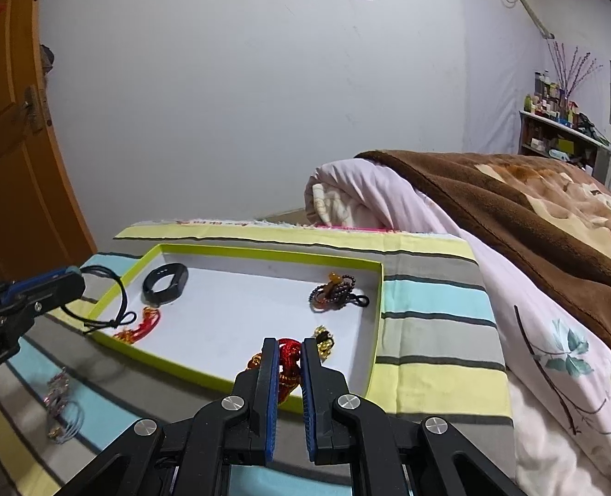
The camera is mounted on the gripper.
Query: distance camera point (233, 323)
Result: Maybe 0.255m.
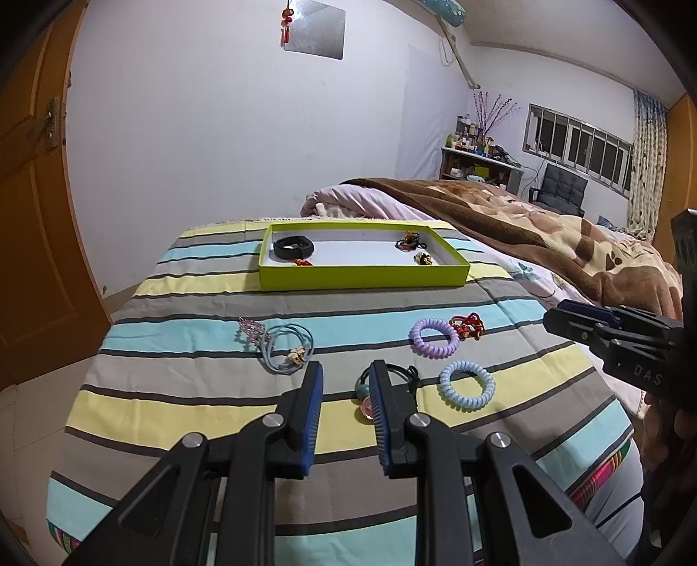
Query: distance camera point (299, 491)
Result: Maybe 0.136m.
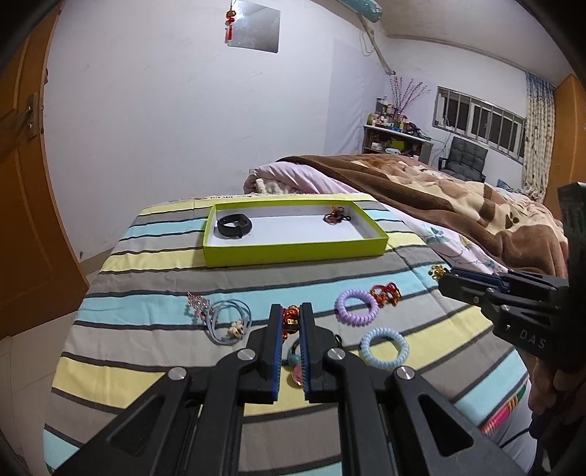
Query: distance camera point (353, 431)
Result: Maybe 0.039m.
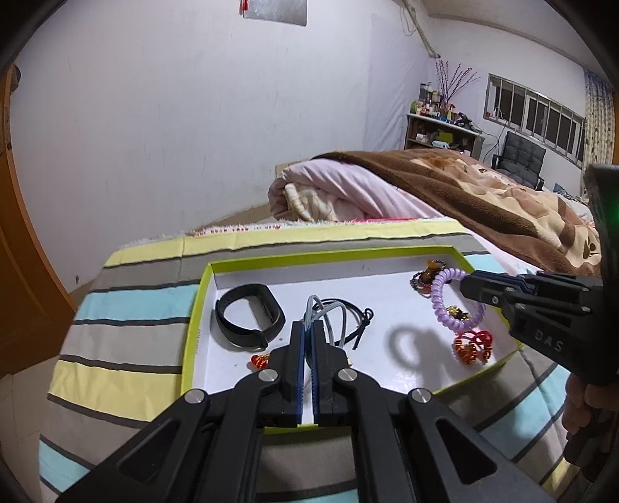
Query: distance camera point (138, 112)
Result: Maybe 0.646m.
